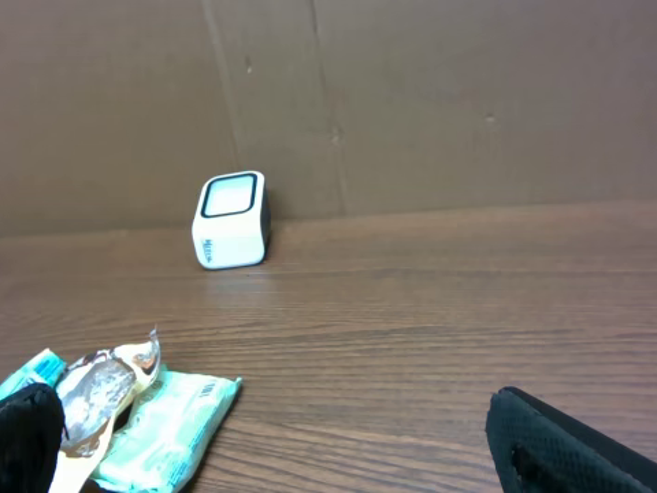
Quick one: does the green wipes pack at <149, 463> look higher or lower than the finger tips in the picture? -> lower
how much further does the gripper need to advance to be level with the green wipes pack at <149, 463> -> 12.5 cm
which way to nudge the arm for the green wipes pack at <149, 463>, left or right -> left
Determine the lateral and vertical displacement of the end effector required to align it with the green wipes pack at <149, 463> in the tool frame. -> left: 8.2 cm / down: 17.1 cm
